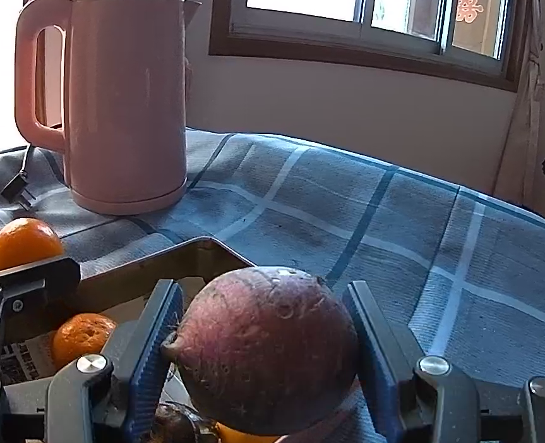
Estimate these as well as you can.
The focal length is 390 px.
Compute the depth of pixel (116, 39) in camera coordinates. 30.7 cm.
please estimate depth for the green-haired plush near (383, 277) I'd need a view that shows the green-haired plush, and this one doesn't.
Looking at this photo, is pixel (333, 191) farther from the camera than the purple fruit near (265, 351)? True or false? True.
